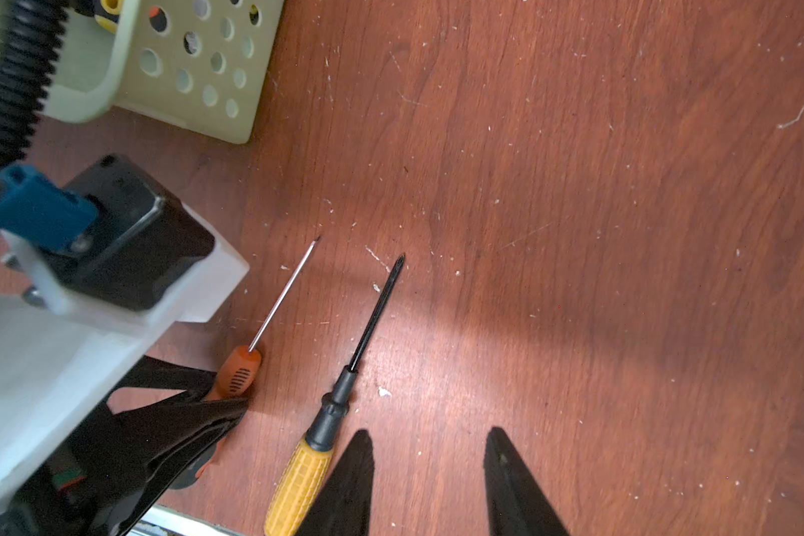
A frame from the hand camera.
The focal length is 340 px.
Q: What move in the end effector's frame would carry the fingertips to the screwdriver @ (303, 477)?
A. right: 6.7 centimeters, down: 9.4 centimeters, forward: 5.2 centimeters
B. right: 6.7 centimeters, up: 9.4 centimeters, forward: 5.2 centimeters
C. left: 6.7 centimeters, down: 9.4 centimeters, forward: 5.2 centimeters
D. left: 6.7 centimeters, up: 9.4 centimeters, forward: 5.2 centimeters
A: C.
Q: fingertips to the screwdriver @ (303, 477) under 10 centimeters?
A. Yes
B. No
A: B.
